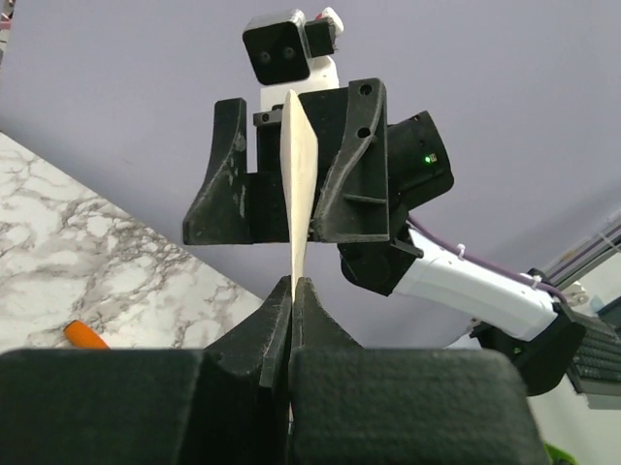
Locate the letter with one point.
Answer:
(299, 195)

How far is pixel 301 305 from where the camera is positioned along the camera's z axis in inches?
4.36

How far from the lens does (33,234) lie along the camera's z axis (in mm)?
591

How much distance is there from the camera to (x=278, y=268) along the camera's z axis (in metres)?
0.803

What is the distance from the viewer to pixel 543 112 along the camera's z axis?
597 millimetres

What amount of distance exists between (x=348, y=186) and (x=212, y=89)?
533 millimetres

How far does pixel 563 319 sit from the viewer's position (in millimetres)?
399

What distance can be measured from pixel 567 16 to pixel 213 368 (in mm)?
696

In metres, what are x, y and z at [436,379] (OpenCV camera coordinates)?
(0.010, 0.012, 0.032)

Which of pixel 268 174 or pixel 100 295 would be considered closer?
pixel 268 174

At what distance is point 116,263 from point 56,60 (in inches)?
14.78

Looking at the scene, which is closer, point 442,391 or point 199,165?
point 442,391

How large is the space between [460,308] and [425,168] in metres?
0.173

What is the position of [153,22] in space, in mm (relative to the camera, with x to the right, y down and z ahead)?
(-259, -347, 609)

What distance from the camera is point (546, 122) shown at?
0.604 m

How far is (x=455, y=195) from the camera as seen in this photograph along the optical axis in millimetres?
682

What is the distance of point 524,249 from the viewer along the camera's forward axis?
2.348ft

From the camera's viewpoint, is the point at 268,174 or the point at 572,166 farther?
the point at 572,166
